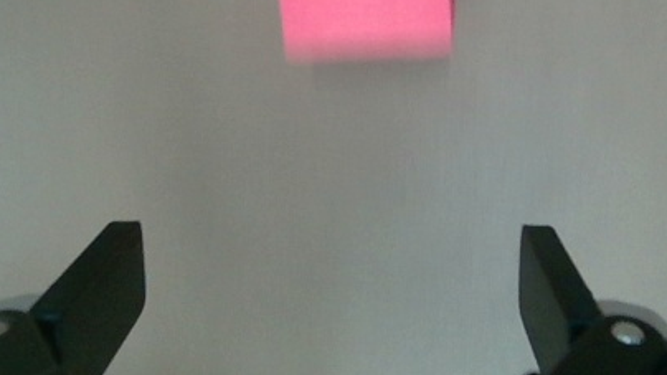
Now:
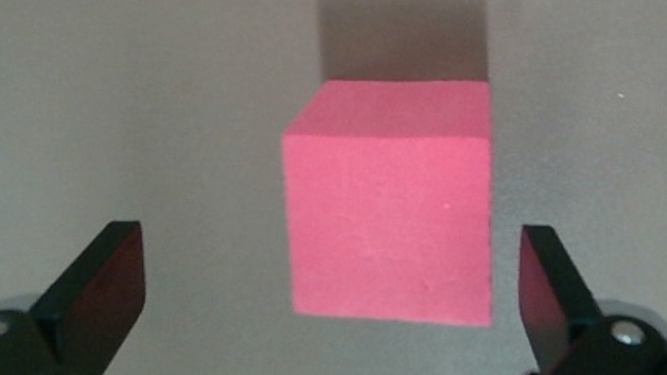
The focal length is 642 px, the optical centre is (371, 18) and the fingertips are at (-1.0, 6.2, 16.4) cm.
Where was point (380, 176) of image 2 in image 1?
out of view
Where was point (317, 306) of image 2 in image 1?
[304, 36]
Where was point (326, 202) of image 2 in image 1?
out of view
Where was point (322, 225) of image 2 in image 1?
out of view
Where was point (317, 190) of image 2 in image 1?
out of view
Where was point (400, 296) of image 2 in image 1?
[374, 19]
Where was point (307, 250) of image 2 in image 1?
out of view
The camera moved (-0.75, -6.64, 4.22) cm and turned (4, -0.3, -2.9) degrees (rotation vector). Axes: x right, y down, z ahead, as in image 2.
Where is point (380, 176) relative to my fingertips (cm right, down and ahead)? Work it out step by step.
In image 1: out of view, so can't triangulate
Depth by eye ≈ 18.7 cm
Right of the camera = (x - centre x) × depth / focal length = (380 - 371) × 18.7 / 642 = 0.3 cm
Down from the camera = (y - centre y) × depth / focal length = (176 - 18) × 18.7 / 642 = 4.6 cm
From the fingertips = (right, down, depth) - fingertips = (0.3, 4.6, 18.7) - (-1.0, 6.2, 16.4) = (1.3, -1.6, 2.3) cm
Would the fingertips close on that exact spot? no
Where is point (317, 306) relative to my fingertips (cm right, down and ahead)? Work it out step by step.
In image 1: (304, 36)
Lens distortion: small
Corrected for the turn = (304, 36) rotated by (-4, 0.3, 2.9) degrees = (305, 78)
Shift in y = 78 - 306 = -228 px
Pixels from centre = 78 - 18 = 60 px
Depth = (focal length × move down - pixels from centre × move ahead) / shift = (642 × (-6.64) - 60 × 4.22) / (-228) = (-4262.88 - 253.2) / (-228) = -4516.08 / (-228) = 19.8 cm
Right of the camera = (x - centre x) × depth / focal length = (317 - 371) × 19.8 / 642 = -1.7 cm
Down from the camera = (y - centre y) × depth / focal length = (306 - 18) × 19.8 / 642 = 8.9 cm
From the fingertips = (right, down, depth) - fingertips = (-1.7, 8.9, 19.8) - (-1.0, 6.2, 16.4) = (-0.7, 2.7, 3.4) cm
Would the fingertips close on that exact spot? no
